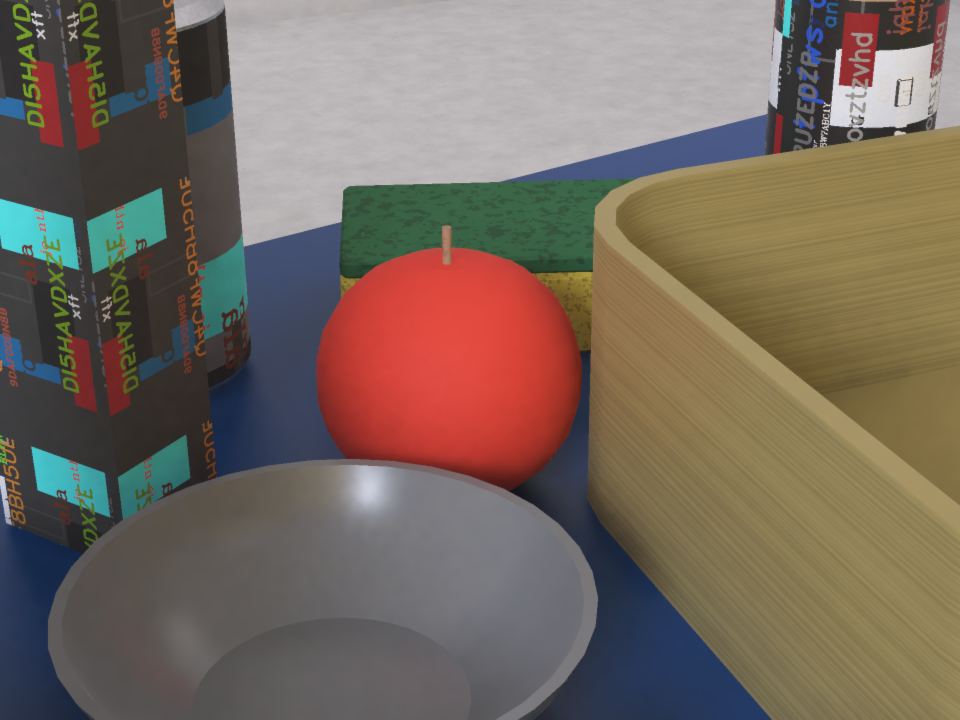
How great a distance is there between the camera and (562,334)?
1.458 feet

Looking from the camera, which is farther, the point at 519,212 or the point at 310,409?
the point at 519,212

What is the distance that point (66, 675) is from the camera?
34.4 cm

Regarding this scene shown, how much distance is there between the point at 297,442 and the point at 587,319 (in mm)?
106

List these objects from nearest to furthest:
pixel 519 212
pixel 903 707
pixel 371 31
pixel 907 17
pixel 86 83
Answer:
pixel 903 707 < pixel 86 83 < pixel 907 17 < pixel 519 212 < pixel 371 31

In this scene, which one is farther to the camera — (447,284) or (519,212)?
(519,212)

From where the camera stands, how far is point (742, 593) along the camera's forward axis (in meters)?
0.383

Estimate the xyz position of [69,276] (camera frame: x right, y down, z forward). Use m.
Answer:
(-0.099, -0.020, 0.402)

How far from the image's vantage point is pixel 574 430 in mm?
502

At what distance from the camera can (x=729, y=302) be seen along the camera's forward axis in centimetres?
48.6

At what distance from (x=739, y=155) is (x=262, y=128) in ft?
8.693

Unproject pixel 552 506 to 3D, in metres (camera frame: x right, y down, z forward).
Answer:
(0.020, 0.041, 0.463)

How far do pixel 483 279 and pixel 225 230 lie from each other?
103 mm

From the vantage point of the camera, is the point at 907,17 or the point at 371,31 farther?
the point at 371,31

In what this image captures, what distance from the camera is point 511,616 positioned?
1.289ft

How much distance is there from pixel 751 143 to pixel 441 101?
2740 mm

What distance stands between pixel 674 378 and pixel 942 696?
0.109 m

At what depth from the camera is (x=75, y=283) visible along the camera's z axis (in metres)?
0.402

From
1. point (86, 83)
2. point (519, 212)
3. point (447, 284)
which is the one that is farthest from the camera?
point (519, 212)

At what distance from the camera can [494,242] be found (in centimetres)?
54.0

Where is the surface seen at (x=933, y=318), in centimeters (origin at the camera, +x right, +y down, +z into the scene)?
(14.0, -1.3, 51.8)

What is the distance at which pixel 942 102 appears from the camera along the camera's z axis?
133.72 inches

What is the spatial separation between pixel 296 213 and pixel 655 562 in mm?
2501
